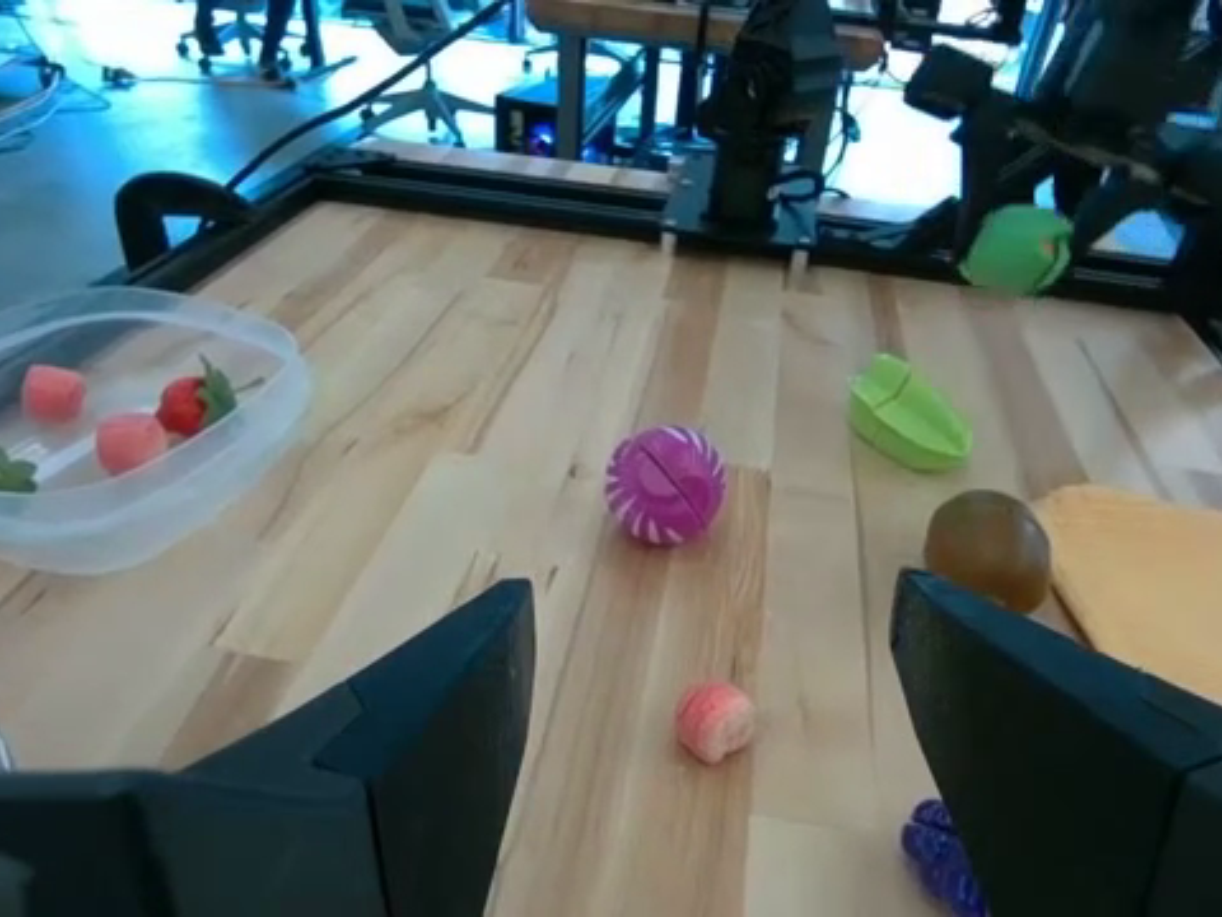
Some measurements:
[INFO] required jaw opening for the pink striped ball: 5.3 centimeters.
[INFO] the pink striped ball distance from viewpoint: 36.8 centimeters.
